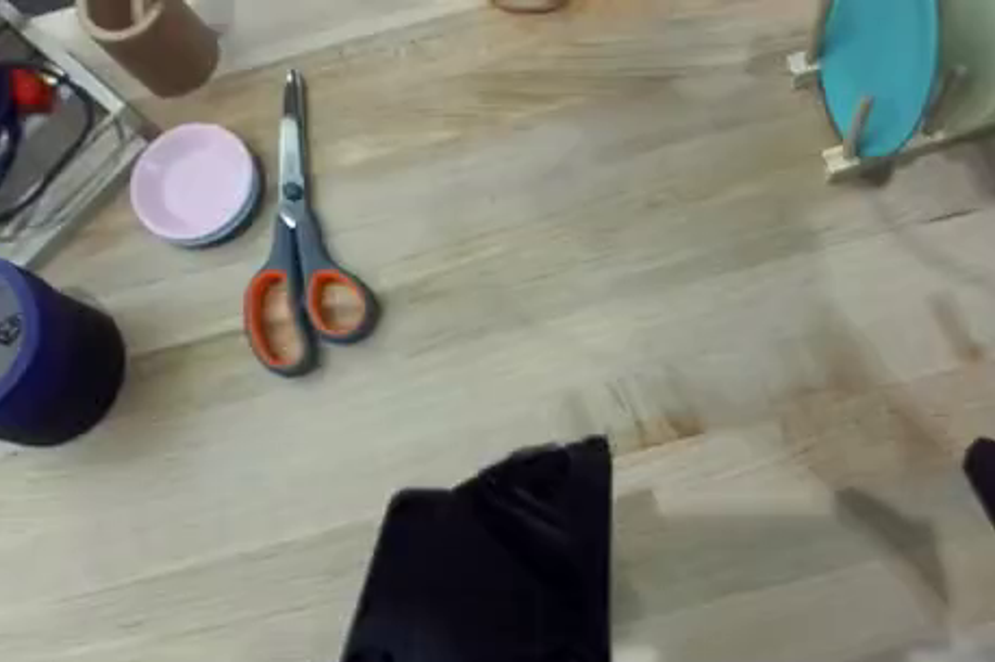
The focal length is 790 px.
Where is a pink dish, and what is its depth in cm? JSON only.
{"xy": [194, 183], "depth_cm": 50.7}
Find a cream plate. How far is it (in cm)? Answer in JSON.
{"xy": [980, 55], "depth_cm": 41.1}
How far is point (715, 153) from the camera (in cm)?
49.4
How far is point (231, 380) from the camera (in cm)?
48.7
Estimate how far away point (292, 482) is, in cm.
46.9
